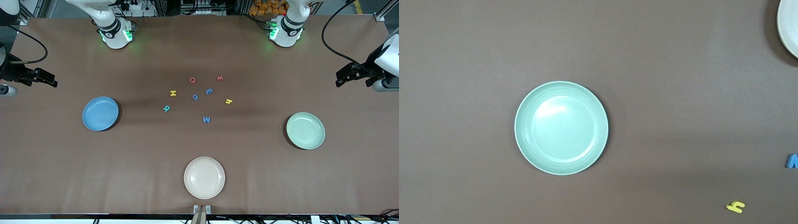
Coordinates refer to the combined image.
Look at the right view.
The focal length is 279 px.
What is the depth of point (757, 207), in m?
0.625
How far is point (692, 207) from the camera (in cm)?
62.8
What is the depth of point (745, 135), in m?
0.603
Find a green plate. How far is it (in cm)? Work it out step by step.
Location: (562, 127)
Edges: (514, 127), (608, 127)
Span in the image = 608 - 514 = 94 px
Actual span ≈ 20.0 cm
Distance from the camera = focal length * actual span / span in the image = 279 * 20.0 / 94 = 59.4 cm
